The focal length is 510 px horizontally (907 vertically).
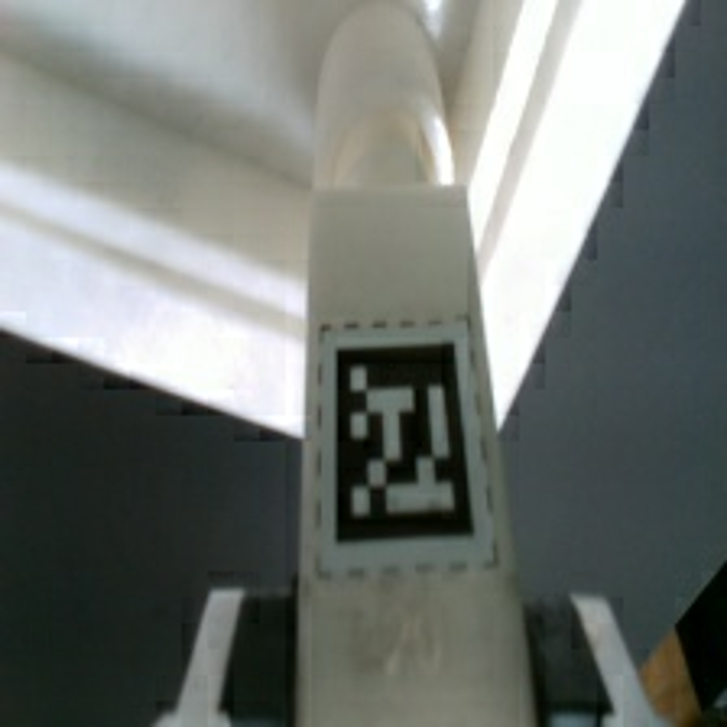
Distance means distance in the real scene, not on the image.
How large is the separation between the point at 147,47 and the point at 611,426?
0.17 meters

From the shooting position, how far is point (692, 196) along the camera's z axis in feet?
0.51

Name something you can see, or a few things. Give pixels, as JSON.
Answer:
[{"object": "leg", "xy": [404, 391]}]

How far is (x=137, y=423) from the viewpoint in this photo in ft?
0.59

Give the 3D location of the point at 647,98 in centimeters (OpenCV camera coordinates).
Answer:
(7.8, -4.1, 14.3)

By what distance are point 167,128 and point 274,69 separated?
0.03 meters

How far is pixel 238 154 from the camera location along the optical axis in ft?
0.46

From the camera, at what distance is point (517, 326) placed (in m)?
0.14

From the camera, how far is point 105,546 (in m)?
0.21

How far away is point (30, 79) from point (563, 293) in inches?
6.08

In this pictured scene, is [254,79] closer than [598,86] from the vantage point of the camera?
No

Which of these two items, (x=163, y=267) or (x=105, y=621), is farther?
(x=105, y=621)

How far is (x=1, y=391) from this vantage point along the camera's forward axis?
17.3 centimetres

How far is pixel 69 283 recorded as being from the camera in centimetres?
12.3

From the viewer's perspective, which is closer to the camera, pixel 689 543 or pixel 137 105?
pixel 137 105

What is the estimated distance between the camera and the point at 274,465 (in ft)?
0.63

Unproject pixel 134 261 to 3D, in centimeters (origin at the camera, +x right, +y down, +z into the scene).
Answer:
(-5.6, -1.3, 12.2)

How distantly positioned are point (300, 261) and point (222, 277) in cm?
1.9
